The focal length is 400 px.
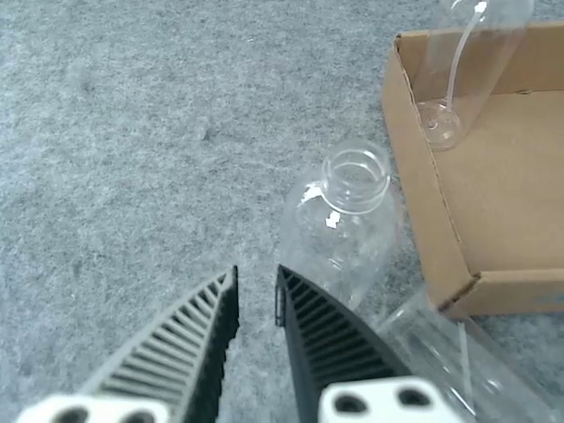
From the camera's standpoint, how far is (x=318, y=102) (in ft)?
0.86

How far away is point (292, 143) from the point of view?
0.25 metres

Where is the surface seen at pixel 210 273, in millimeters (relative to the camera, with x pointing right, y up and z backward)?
(-38, -32, -214)

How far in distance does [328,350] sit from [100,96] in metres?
0.25

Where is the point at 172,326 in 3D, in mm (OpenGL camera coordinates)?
(-27, -28, -100)

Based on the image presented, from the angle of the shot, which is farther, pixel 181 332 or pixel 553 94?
pixel 553 94

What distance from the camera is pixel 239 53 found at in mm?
286

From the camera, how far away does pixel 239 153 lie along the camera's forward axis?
0.809ft

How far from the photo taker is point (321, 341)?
0.10 m

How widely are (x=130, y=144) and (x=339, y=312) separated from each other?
19.7 cm

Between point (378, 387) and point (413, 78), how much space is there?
23.0cm

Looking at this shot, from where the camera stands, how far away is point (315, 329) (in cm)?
9.9

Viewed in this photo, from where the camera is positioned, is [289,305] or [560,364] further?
[560,364]

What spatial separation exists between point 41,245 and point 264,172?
0.13 meters

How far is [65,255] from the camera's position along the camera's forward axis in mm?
221

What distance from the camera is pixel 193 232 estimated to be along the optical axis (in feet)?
0.74

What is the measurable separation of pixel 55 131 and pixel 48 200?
5.1 centimetres

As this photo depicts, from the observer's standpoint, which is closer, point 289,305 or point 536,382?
point 289,305

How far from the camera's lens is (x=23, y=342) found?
202 mm

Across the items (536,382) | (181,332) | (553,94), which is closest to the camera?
(181,332)

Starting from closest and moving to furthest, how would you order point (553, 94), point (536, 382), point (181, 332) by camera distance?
1. point (181, 332)
2. point (536, 382)
3. point (553, 94)

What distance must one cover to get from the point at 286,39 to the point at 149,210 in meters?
0.16

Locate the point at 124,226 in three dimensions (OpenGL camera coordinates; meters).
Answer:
(-0.089, -0.008, -0.227)
